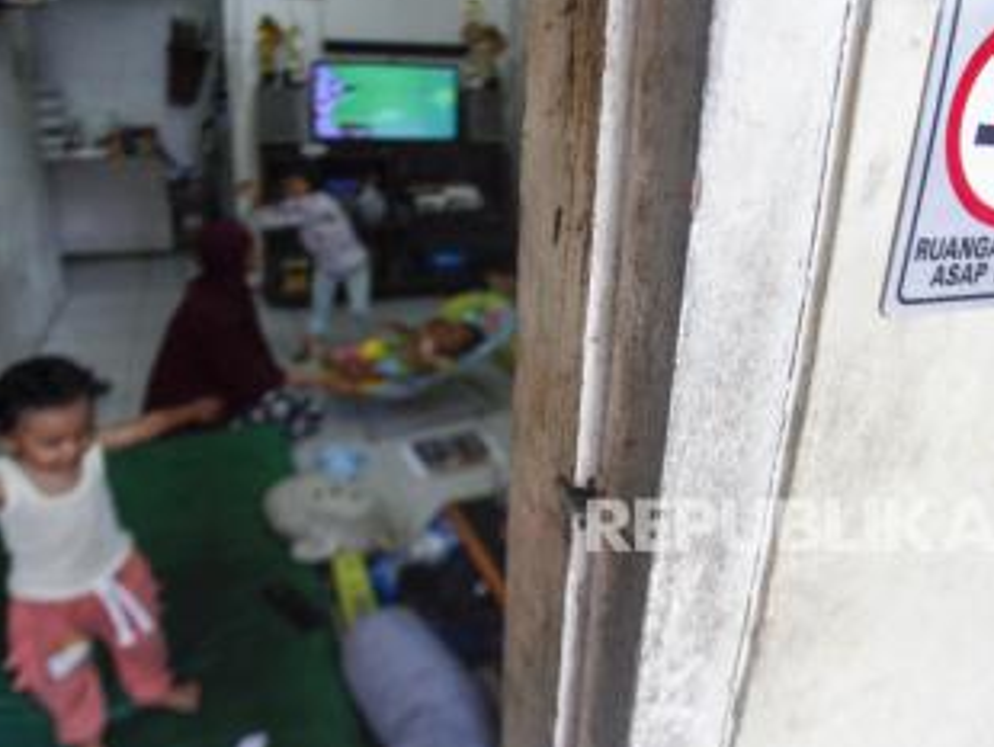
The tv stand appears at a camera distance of 4.23 metres.
